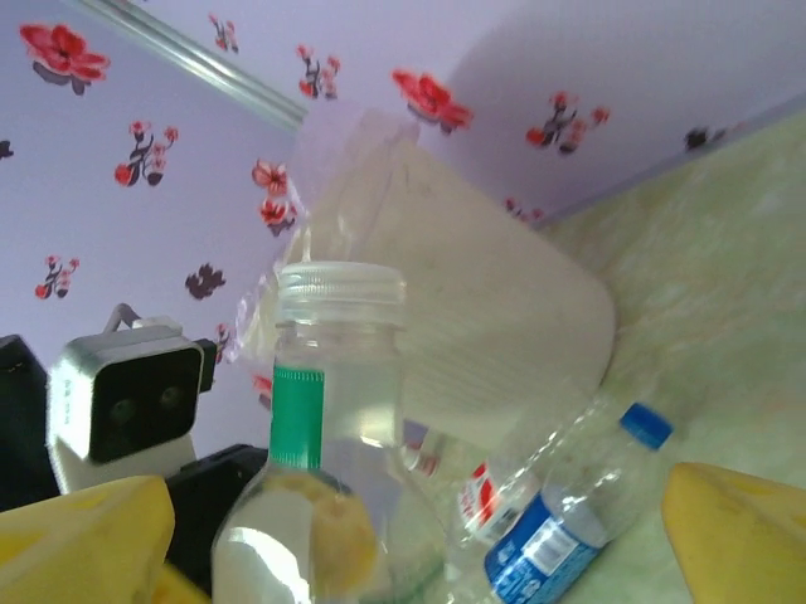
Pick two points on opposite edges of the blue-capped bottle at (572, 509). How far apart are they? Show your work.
Real span ≈ 6.0 cm
Endpoints: (542, 488), (613, 538)
Span in the image = √((613 − 542)² + (538 − 488)²) = 87 px
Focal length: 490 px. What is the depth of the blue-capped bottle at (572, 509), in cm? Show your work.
Depth = focal length × real span ÷ span in the image = 490 × 6.0 ÷ 87 = 33.8 cm
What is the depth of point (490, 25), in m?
0.495
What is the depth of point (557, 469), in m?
0.379
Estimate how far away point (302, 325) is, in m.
0.148
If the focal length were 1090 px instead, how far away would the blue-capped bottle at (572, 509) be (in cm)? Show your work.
Depth = focal length × real span ÷ span in the image = 1090 × 6.0 ÷ 87 = 75.2 cm
